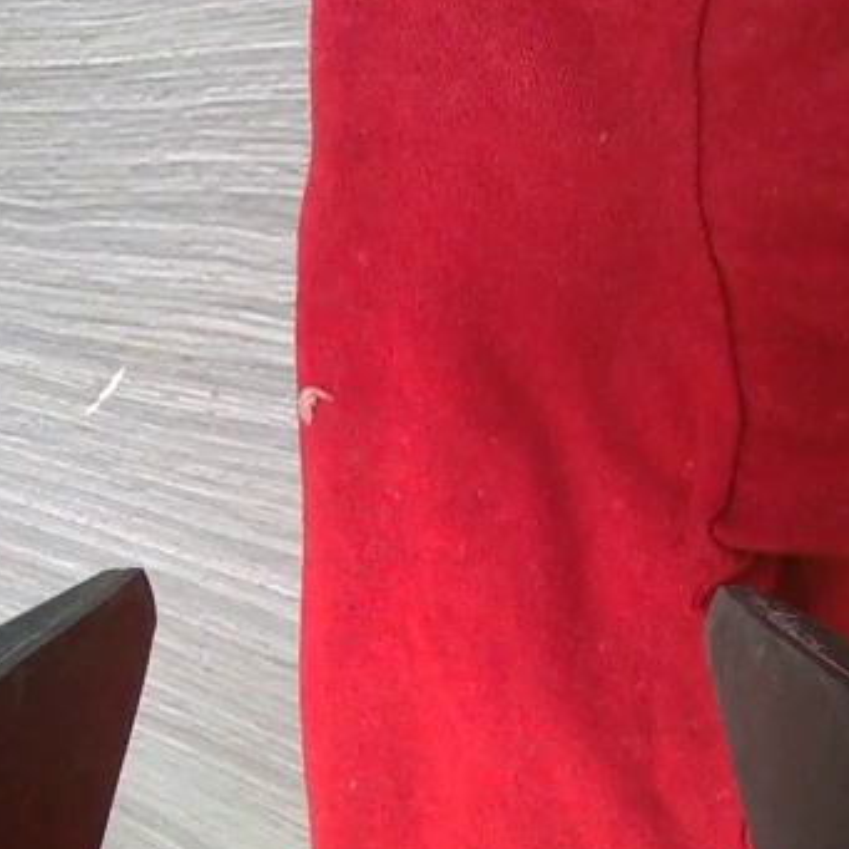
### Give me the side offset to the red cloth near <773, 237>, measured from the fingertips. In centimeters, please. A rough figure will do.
right 6

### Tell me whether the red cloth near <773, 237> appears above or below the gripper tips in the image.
above

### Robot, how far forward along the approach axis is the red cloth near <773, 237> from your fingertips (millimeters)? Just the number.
53

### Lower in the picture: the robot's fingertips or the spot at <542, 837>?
the spot at <542, 837>

